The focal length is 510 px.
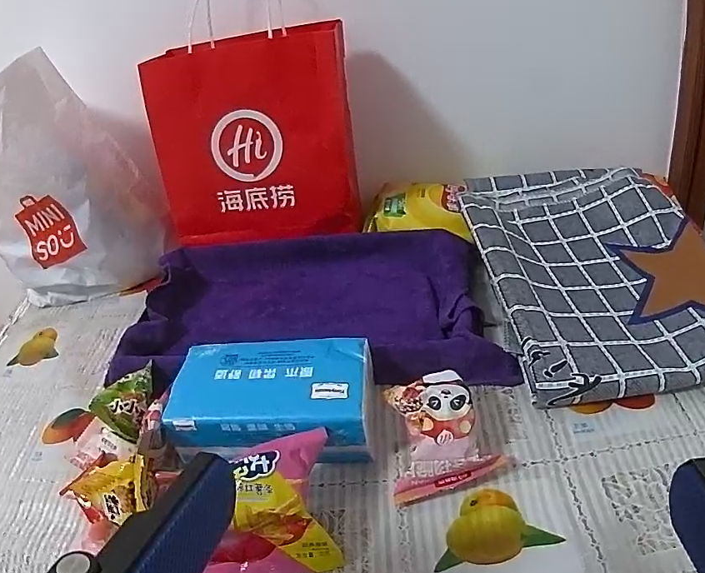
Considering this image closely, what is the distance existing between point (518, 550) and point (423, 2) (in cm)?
59.3

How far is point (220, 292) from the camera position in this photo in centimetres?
58.6

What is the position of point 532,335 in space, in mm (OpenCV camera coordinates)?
(147, 40, 400)

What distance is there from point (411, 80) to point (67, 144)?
42.7 centimetres

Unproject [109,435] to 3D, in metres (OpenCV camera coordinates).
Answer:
(-0.212, 0.120, 0.391)

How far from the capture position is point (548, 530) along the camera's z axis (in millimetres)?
296

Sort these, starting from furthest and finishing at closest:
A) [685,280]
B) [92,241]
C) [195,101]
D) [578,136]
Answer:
[578,136], [92,241], [195,101], [685,280]

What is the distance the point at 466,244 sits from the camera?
22.32 inches

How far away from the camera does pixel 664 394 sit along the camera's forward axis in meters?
0.373

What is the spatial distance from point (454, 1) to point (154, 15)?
388mm

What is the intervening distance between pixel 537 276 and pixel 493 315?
60mm

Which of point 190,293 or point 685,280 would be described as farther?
point 190,293

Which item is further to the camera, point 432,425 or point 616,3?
point 616,3

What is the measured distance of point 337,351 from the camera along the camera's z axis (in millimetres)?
393

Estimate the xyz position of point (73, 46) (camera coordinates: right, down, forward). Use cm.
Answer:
(-41.1, -33.5, 59.3)

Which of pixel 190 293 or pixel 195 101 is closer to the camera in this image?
pixel 195 101

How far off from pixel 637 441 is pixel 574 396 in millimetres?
63

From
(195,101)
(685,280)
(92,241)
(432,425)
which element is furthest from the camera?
(92,241)

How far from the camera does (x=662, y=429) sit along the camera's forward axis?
1.128ft

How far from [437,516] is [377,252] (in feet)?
1.096

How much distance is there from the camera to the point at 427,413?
344mm

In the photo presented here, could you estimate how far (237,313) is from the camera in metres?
0.548

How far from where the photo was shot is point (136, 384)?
16.45 inches
